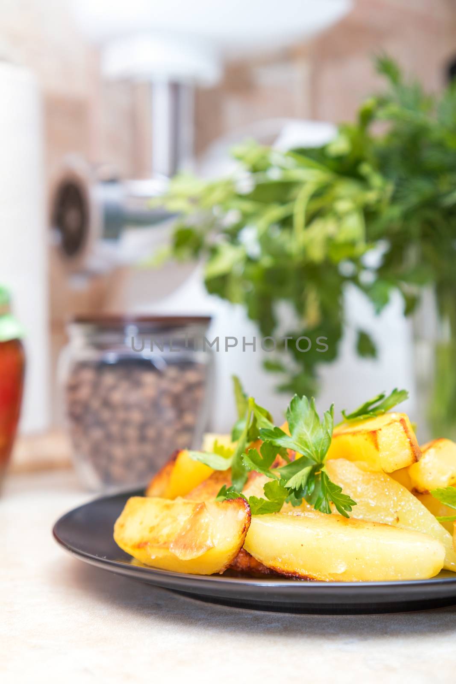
the glass jar at (134, 393) width across (mm): 96
the roasted potato wedge at (341, 549) longest visible dimension (mm): 71
object length the bunch of fresh parsley at (281, 444) (mm): 87
greater camera distance (the glass jar at (134, 393), the roasted potato wedge at (341, 549)): glass jar
